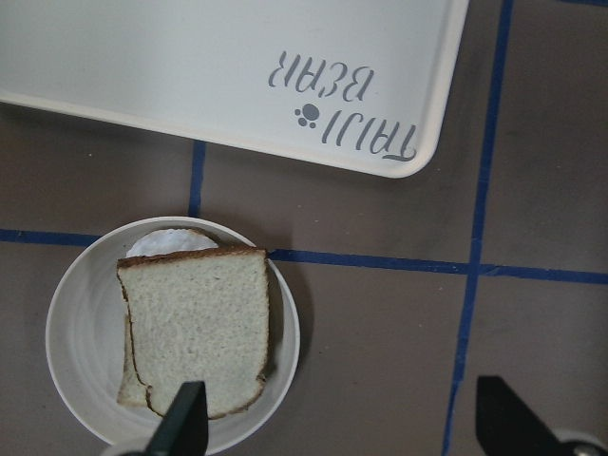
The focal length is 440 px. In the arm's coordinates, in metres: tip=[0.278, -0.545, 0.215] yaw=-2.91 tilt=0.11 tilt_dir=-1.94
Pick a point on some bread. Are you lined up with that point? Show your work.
Bread: at (197, 303)
Spot straight below the gripper: (305, 289)
Error right in the picture ~ -0.085 m
Error up in the picture ~ -0.002 m
Picture right, in the arm's axes = (cos(yaw), sin(yaw)) = (cos(-2.91), sin(-2.91)) = (-0.973, -0.230)
Picture up, in the arm's axes = (-sin(yaw), cos(yaw)) = (0.230, -0.973)
Move = error right * picture right + error up * picture up = -0.085 * (-0.973, -0.230) + (-0.002) * (0.230, -0.973) = (0.082, 0.021) m
New position = tip + move = (0.278, -0.545) + (0.082, 0.021) = (0.360, -0.524) m
Distance to move = sqrt(0.082**2 + 0.021**2) = 0.085 m
Lined up (within 0.02 m)? 0.085 >= 0.02, so no
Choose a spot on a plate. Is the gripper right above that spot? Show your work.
Plate: at (85, 330)
Spot straight below the gripper: (305, 289)
Error right in the picture ~ -0.183 m
Error up in the picture ~ -0.028 m
Picture right, in the arm's axes = (cos(yaw), sin(yaw)) = (cos(-2.91), sin(-2.91)) = (-0.973, -0.230)
Picture up, in the arm's axes = (-sin(yaw), cos(yaw)) = (0.230, -0.973)
Move = error right * picture right + error up * picture up = -0.183 * (-0.973, -0.230) + (-0.028) * (0.230, -0.973) = (0.172, 0.069) m
New position = tip + move = (0.278, -0.545) + (0.172, 0.069) = (0.450, -0.476) m
Distance to move = sqrt(0.172**2 + 0.069**2) = 0.185 m
Lined up (within 0.02 m)? 0.185 >= 0.02, so no
